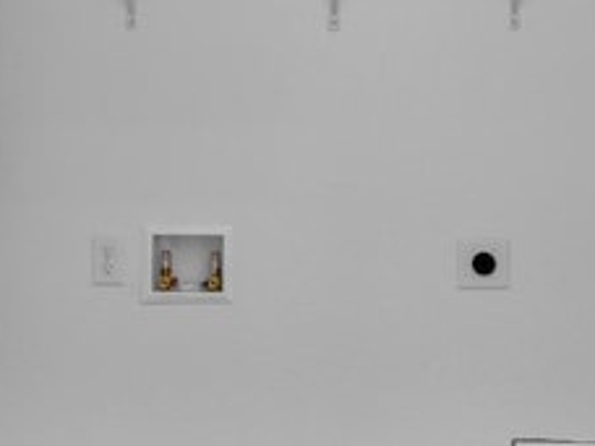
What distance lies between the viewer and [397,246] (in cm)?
225

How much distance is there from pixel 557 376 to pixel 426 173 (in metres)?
0.55

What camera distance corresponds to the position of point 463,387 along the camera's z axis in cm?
226

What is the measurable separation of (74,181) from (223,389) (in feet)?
1.94

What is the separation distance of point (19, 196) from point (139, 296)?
361 millimetres

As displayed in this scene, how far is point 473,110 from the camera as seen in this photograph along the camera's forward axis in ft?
7.27

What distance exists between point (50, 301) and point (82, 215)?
21 cm

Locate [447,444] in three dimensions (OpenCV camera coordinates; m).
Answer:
(0.35, 0.51, 2.27)

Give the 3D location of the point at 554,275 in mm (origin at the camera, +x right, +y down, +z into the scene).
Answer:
(590, 118, 2232)

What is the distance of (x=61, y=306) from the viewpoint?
7.47 ft

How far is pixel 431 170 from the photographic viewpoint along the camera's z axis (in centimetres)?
223

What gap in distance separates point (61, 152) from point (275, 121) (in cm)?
50

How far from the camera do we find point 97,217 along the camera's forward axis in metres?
2.26

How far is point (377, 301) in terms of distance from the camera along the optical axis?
2.26m

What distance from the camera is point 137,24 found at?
2.22 metres

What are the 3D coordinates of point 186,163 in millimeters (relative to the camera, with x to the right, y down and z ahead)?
(-255, -140, 2247)

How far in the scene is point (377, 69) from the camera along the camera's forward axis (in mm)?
2217

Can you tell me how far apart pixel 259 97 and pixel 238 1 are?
0.23 meters
